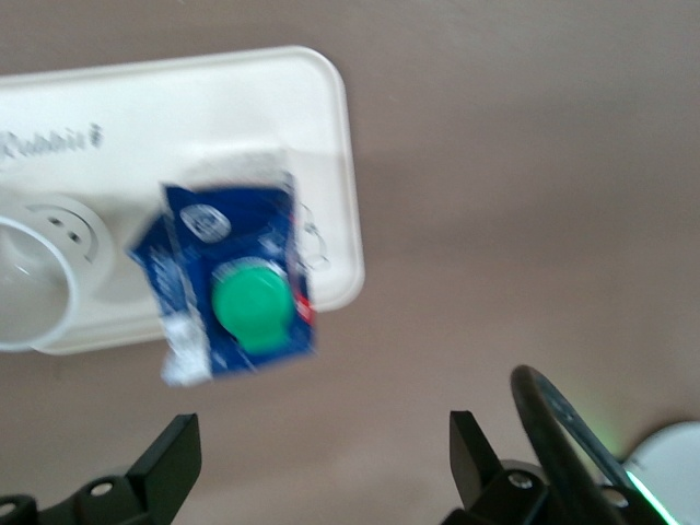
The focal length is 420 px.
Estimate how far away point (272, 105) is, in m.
0.334
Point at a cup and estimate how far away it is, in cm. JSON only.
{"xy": [57, 246], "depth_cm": 27.3}
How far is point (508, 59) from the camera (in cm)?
35.4
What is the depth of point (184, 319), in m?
0.182
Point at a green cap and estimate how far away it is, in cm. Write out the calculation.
Pixel: (252, 300)
Edges: (228, 275), (287, 338)
Span in the image = sqrt((287 - 228)**2 + (338 - 275)**2) = 86 px
Real span ~ 3.8 cm
Distance from the camera = focal length * real span / span in the image = 420 * 3.8 / 86 = 18.6 cm
